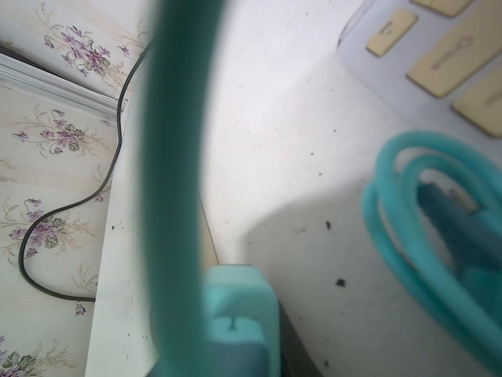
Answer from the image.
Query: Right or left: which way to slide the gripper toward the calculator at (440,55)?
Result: right
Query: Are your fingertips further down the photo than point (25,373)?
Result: no
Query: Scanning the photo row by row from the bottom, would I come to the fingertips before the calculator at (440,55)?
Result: yes
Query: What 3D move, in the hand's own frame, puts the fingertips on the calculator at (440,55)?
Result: right 6.7 cm, up 9.3 cm, forward 1.6 cm
